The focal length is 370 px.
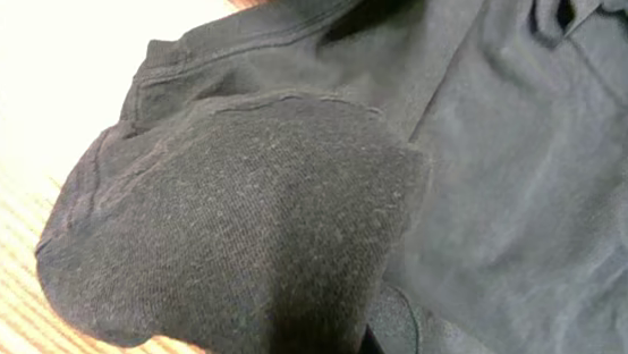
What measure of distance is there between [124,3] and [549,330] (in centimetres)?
31.8

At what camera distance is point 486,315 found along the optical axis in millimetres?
225

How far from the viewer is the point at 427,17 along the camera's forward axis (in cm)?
21.5

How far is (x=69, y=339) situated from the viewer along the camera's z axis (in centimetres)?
19.0

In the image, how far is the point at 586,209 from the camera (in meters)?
0.238

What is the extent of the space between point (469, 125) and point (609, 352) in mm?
186

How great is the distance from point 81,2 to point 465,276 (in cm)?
26.1

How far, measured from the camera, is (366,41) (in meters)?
0.211

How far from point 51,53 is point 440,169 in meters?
0.217

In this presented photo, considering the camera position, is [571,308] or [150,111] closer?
[150,111]

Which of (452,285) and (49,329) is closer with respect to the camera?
(49,329)

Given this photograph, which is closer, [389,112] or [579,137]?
[389,112]

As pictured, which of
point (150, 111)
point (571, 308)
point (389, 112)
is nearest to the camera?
point (150, 111)

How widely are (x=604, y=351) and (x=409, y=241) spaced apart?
16.6cm

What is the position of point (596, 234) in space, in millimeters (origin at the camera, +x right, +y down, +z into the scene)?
(191, 39, 236)

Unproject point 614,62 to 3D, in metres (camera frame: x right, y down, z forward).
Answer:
(0.216, -0.082, 0.251)

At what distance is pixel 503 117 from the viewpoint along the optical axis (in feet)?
0.752

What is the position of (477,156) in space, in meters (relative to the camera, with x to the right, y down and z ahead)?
(0.103, -0.013, 0.225)

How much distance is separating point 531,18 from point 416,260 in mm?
176

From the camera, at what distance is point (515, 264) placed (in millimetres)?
228

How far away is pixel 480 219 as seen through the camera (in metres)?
0.224

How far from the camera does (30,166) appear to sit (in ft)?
0.613

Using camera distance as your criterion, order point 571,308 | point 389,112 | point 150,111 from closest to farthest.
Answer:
point 150,111 → point 389,112 → point 571,308
